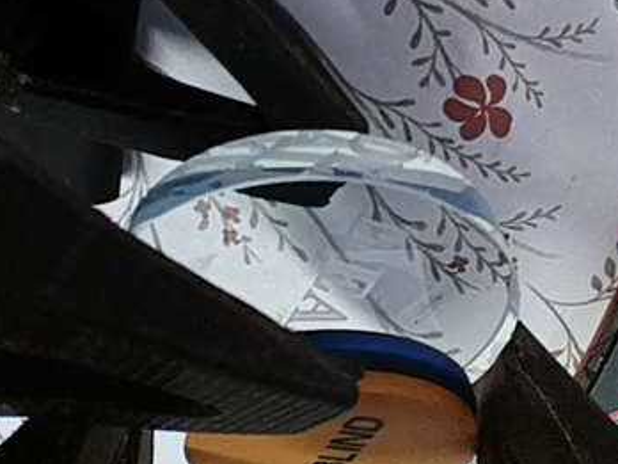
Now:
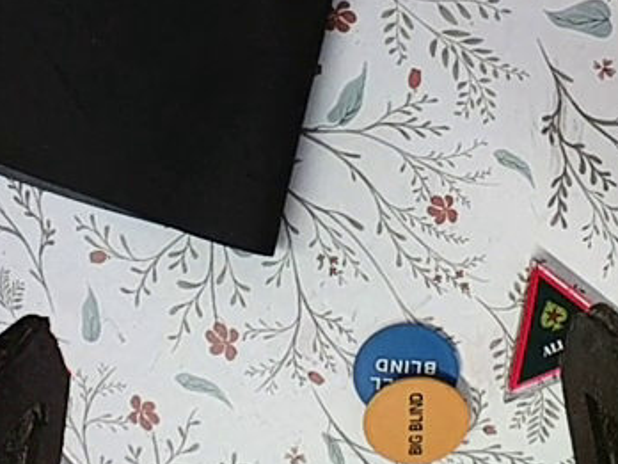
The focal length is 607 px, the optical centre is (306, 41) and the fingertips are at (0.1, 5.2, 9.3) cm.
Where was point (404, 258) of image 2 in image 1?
[387, 217]
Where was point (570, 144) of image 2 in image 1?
out of view
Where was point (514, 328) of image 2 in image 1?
[588, 336]
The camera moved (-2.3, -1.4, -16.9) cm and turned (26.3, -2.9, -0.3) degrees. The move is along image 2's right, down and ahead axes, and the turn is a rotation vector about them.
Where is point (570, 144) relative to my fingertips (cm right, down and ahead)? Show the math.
In image 1: out of view, so can't triangulate
Depth by eye ~ 26.0 cm
Right of the camera ~ 12.2 cm
Down from the camera ~ 4.8 cm
Offset = (right, down, depth) - fingertips = (12.2, 4.8, 26.0) - (0.1, 5.2, 9.3) = (12.1, -0.4, 16.7) cm
Between the fingers? no
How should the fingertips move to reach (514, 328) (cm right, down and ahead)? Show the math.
In image 1: (588, 336)
Lens distortion: large, but it has little effect on this depth
Corrected for the turn = (588, 336) rotated by (-26.3, 2.9, 0.3) degrees = (771, 850)
Shift in y = 850 - 328 = 522 px
Pixels from centre = 850 - 41 = 809 px
Depth = (focal length * move down - pixels from centre * move ahead) / shift = (607 * (-1.4) - 809 * (-16.9)) / 522 = (-849.8 - (-13672.1)) / 522 = 12822.3 / 522 = 24.6 cm
Right of the camera ~ 9.5 cm
Down from the camera ~ 13.1 cm
Offset = (right, down, depth) - fingertips = (9.5, 13.1, 24.6) - (0.1, 5.2, 9.3) = (9.4, 7.9, 15.3) cm
Between the fingers? no
